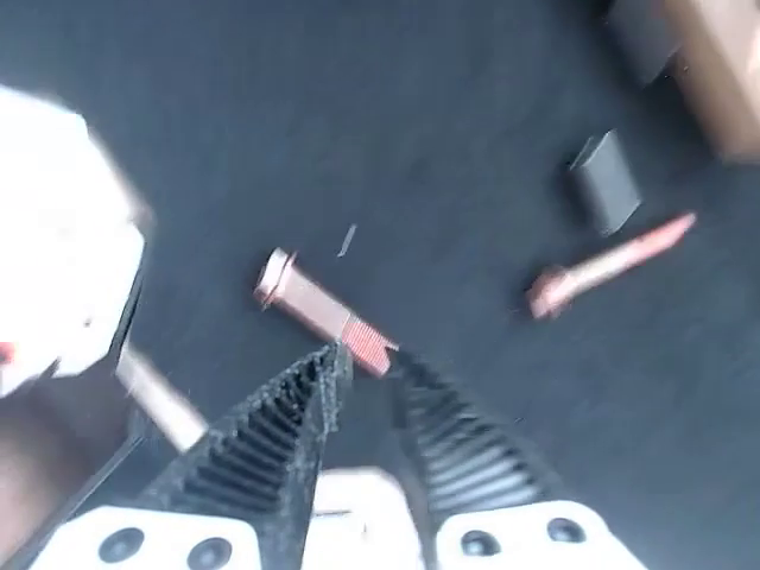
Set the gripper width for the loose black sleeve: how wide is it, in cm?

2.4 centimeters

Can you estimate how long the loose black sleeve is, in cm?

4.4 centimeters

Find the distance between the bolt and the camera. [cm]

26.6 centimeters

